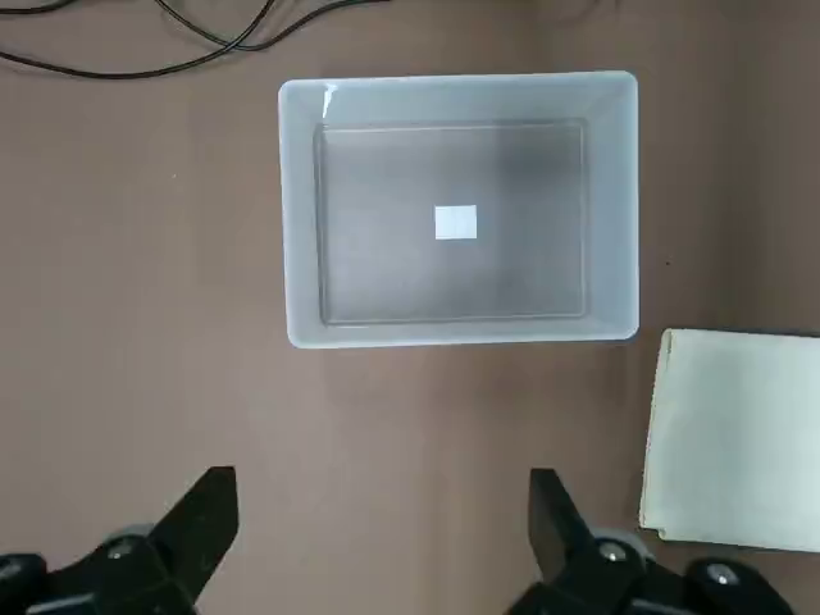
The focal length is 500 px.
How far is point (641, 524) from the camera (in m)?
0.563
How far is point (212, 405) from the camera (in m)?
0.561
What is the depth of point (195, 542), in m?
0.114
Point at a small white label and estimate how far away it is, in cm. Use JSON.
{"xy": [456, 223], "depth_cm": 55.1}
